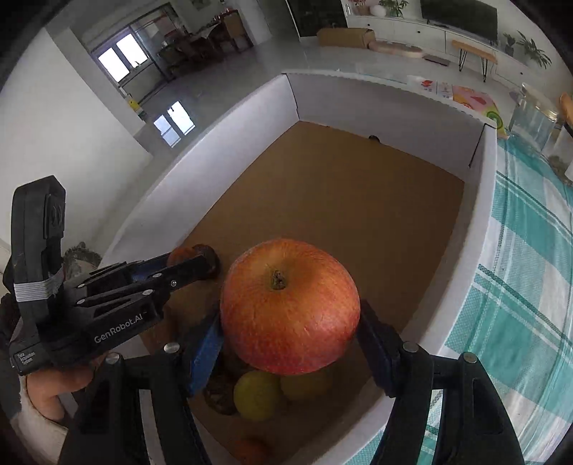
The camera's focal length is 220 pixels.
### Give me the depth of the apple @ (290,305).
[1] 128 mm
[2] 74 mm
[2]

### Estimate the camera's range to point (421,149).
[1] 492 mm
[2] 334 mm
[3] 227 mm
[3]

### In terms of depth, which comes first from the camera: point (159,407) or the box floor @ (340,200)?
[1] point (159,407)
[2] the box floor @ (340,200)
[1]

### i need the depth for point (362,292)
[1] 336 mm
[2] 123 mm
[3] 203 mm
[3]

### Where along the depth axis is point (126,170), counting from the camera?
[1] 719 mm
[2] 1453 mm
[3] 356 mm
[2]

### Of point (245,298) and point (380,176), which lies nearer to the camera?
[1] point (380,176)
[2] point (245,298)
[2]

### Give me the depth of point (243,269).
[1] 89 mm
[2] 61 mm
[1]

